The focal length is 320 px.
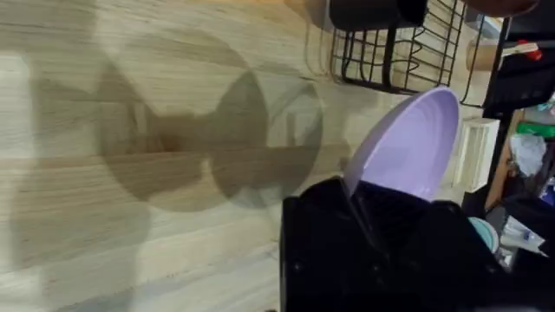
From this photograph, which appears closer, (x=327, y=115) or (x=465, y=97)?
(x=327, y=115)

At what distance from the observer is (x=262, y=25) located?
1.168ft

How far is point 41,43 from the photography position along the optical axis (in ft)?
0.766

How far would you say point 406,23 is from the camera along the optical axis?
32.1cm

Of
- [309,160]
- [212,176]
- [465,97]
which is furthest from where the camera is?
[465,97]

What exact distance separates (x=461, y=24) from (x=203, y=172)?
673 millimetres

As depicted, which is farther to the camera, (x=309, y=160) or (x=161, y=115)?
(x=309, y=160)

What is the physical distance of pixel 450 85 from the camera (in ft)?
2.358

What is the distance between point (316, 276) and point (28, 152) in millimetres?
244

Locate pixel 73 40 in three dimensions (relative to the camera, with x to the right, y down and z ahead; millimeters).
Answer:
(-157, -93, 246)

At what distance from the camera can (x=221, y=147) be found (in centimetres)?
35.5

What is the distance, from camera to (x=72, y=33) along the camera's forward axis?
245 millimetres

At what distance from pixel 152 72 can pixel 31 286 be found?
0.208m

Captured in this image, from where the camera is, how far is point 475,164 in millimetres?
824

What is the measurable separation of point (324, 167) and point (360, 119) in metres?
0.107

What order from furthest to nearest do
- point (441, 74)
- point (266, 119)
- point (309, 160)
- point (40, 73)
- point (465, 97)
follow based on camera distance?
point (465, 97) > point (441, 74) > point (309, 160) > point (266, 119) > point (40, 73)

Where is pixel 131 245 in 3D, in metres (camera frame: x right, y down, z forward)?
(-0.142, 0.085, 0.312)

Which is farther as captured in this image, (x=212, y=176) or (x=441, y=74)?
(x=441, y=74)

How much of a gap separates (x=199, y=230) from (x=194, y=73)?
173 mm

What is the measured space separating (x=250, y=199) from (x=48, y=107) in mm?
231

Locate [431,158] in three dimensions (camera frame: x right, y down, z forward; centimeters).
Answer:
(12.4, -0.1, 25.0)

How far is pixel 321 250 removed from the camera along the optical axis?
133 mm

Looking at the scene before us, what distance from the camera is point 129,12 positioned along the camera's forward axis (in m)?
0.267
